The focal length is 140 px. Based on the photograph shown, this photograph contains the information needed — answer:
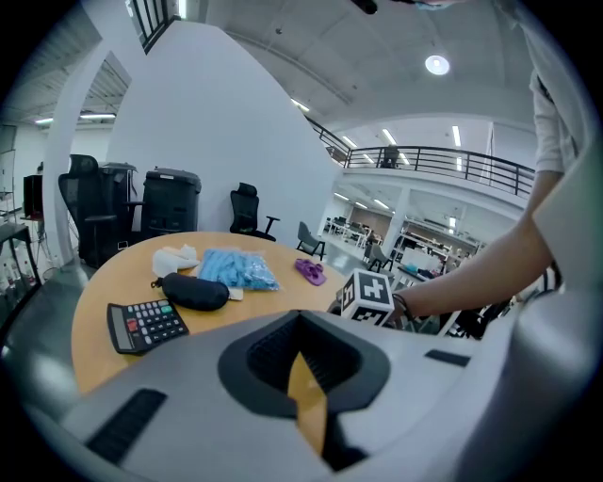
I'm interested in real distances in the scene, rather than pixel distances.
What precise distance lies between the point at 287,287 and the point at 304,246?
5.710 ft

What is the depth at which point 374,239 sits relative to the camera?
4.83 metres

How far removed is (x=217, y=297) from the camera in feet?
0.91

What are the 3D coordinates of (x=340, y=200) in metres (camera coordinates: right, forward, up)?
(1.592, 5.438, 1.633)

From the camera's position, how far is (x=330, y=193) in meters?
3.14

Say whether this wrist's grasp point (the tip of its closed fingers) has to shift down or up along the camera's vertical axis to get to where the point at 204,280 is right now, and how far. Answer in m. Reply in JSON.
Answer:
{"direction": "down", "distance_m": 0.040}

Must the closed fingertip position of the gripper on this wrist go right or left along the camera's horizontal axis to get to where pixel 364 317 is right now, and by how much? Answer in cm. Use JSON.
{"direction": "right", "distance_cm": 8.7}

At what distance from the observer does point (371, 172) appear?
3.55 m

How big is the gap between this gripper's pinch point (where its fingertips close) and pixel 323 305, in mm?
384

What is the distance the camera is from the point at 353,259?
4.08 metres

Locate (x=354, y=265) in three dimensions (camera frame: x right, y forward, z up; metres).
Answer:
(1.431, 3.601, -0.640)

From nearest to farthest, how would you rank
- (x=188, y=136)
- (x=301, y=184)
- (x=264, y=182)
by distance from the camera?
(x=188, y=136), (x=264, y=182), (x=301, y=184)

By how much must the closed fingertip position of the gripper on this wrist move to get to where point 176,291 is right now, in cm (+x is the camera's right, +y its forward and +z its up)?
(-28.0, 13.4, -5.8)

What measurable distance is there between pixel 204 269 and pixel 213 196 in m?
1.83

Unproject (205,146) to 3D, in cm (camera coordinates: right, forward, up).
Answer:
(-124.2, 146.0, 124.5)

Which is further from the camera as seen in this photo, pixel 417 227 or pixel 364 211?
pixel 364 211

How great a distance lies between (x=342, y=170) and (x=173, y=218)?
461.4 centimetres

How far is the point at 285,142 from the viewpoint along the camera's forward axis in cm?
208.7

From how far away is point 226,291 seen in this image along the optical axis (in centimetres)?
30.5

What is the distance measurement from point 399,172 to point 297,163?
2.64m

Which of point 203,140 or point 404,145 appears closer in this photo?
point 203,140

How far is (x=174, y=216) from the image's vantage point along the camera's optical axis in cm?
110.7

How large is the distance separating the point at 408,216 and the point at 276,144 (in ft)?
14.89

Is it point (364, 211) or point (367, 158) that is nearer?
point (367, 158)

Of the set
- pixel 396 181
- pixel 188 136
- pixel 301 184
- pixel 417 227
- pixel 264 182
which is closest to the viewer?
pixel 188 136

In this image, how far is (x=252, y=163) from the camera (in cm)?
192.5

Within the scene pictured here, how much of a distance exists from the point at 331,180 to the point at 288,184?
3.703ft
